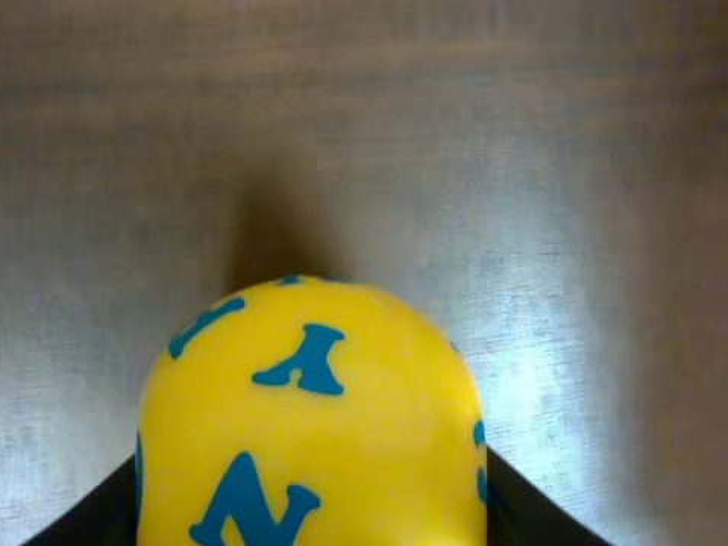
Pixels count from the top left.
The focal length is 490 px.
Out of the point at (385,29) and the point at (605,216), closest to the camera is the point at (385,29).
Comparing how far the point at (445,466) and the point at (543,370) are from the camera, the farther is the point at (543,370).
Measured from the camera, the point at (407,354) is 6.7 cm away.
The distance between the lens and the point at (669,238) is 12.8 cm.
The point at (404,169) is at a depth of 10.7 cm.
The segment joining the point at (385,29) and the point at (445,466) has a length of 7.9 cm.
